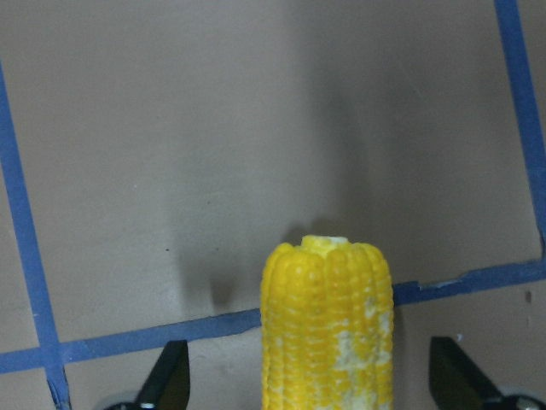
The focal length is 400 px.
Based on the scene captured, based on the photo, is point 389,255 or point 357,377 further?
point 389,255

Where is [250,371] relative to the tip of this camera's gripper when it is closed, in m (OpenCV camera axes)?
(-0.024, 0.019, 0.023)

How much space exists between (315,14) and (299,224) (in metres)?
0.096

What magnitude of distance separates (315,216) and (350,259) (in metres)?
0.043

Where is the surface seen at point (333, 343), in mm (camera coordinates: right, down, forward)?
(20, 47, 136)

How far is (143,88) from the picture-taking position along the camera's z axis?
0.603ft

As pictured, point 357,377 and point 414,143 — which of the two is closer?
point 357,377

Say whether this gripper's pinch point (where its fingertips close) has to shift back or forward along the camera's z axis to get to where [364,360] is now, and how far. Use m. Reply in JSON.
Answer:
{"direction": "back", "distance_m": 0.024}

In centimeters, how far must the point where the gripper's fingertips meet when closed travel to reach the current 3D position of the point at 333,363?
2.6

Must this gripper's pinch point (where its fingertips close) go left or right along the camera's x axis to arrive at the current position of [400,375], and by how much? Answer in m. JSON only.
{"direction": "right", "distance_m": 0.045}

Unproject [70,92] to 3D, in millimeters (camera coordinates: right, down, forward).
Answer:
(-96, -53, 185)

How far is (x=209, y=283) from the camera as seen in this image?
184 mm

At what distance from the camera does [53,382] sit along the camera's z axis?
0.188m

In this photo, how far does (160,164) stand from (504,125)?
0.157 metres

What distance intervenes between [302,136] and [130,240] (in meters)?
0.093

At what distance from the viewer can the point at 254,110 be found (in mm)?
182

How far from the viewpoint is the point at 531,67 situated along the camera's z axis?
0.177 meters

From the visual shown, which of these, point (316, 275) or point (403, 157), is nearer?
point (316, 275)

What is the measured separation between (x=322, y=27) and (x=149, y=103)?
0.087m

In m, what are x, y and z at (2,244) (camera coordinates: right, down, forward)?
(-0.130, 0.018, 0.187)

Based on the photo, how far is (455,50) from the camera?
0.178 metres

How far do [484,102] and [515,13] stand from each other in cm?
4.3

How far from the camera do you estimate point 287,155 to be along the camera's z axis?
0.182 metres

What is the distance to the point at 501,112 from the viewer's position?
17.8 centimetres

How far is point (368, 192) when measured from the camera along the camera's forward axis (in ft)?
0.593
